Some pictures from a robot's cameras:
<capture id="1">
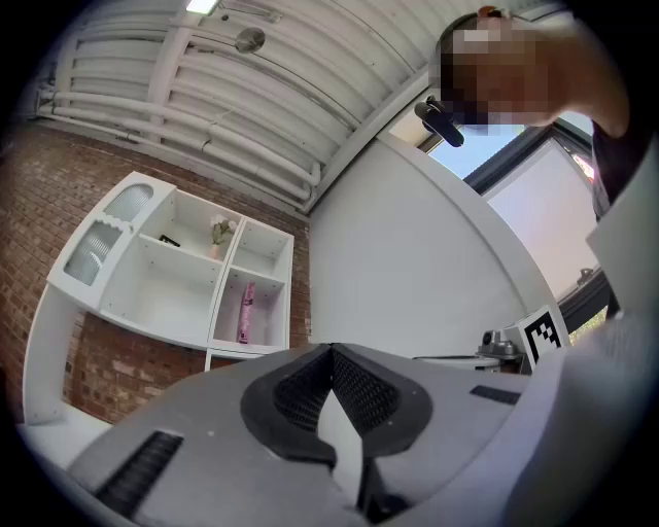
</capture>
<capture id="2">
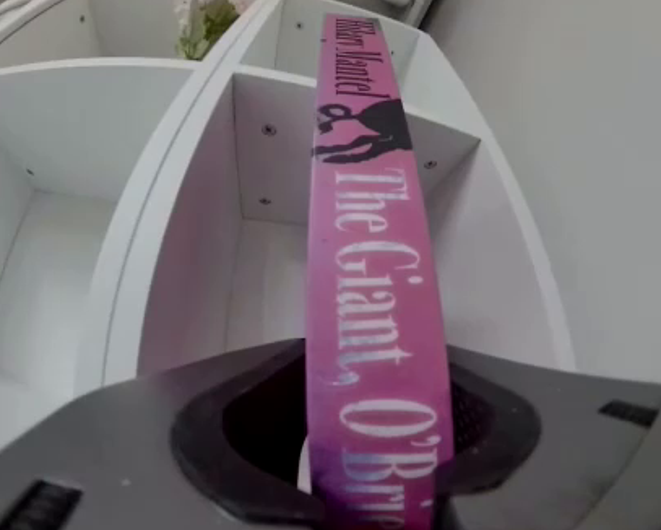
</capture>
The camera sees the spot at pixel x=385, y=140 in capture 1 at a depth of 102.2 centimetres.
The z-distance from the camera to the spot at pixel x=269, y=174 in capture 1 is 116.2 centimetres.
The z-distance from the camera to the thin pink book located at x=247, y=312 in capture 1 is 53.8 centimetres.
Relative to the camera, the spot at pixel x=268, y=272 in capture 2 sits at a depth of 36.3 centimetres.
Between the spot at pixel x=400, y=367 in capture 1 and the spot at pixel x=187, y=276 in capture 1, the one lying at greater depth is the spot at pixel x=187, y=276 in capture 1.
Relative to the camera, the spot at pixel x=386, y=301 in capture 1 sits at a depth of 65.0 centimetres.
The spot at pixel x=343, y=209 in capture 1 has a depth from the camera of 121.9 centimetres.
